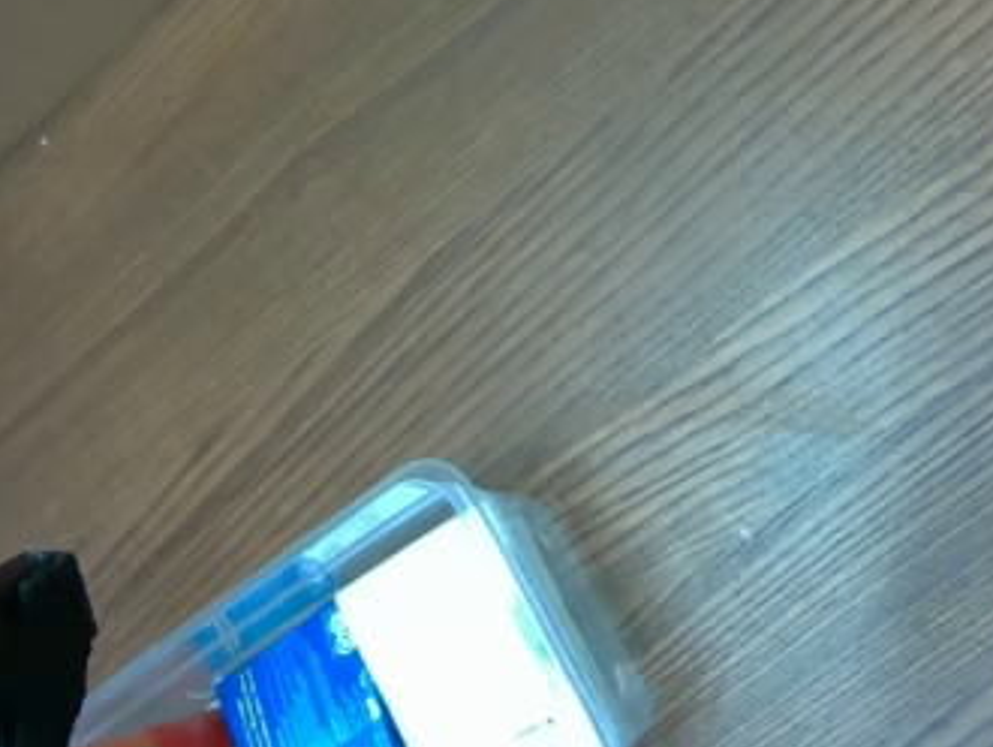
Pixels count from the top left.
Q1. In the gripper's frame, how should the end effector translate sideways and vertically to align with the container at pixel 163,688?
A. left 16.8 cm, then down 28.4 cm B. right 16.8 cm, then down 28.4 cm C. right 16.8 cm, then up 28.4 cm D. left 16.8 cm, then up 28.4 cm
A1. A. left 16.8 cm, then down 28.4 cm

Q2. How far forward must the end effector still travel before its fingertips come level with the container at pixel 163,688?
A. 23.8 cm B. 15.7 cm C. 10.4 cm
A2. A. 23.8 cm

